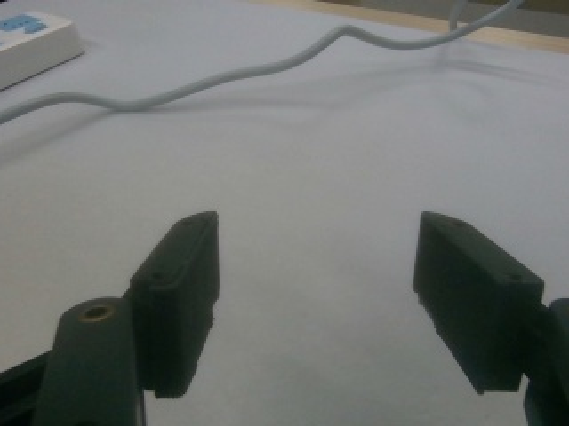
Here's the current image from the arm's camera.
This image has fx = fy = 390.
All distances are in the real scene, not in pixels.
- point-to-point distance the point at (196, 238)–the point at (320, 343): 9.4 centimetres
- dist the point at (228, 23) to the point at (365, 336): 34.4 centimetres
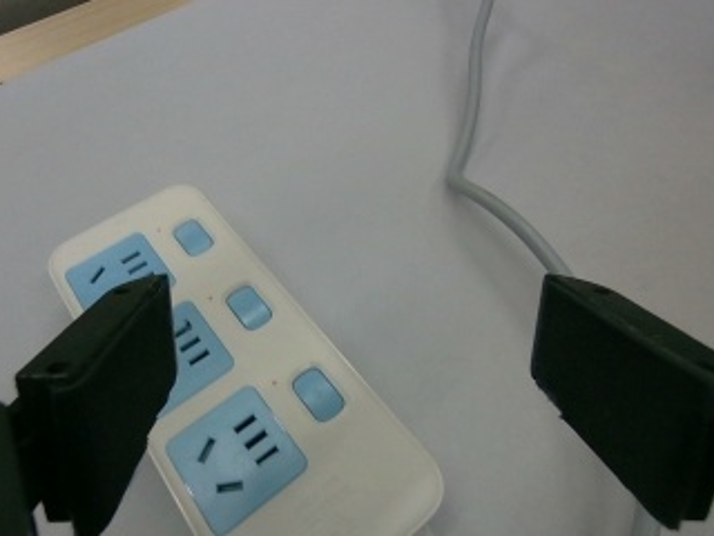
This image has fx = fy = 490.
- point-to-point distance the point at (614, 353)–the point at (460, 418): 12.3 centimetres
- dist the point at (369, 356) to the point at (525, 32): 27.3 centimetres
